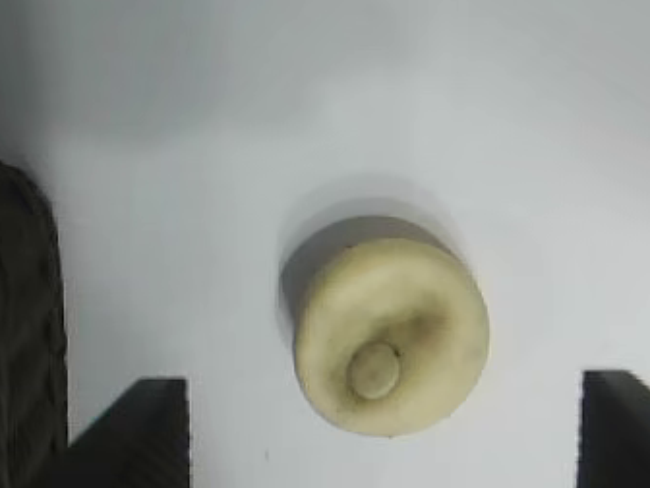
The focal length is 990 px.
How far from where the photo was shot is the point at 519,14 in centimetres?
29.9

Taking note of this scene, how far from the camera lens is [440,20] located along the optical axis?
30.4cm

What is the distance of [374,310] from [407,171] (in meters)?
0.048

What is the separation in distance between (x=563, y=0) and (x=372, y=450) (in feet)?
0.513

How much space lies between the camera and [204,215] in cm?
32.8

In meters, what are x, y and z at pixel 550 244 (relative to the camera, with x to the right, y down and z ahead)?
(0.070, 0.000, 0.308)

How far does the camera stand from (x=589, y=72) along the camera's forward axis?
11.74 inches

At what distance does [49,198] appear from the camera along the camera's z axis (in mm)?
336

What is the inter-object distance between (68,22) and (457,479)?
0.645ft

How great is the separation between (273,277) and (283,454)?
0.195 feet

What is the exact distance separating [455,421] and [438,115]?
3.91 inches

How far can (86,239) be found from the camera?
33.5 cm

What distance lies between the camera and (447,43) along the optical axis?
305mm

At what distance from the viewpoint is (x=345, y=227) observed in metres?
0.320

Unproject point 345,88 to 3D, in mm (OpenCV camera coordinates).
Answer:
(6, -50, 314)

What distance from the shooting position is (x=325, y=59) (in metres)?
0.314

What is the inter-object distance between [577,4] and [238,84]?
10.9cm

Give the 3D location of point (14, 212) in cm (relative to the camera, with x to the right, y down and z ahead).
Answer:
(-9.3, -1.0, 30.2)
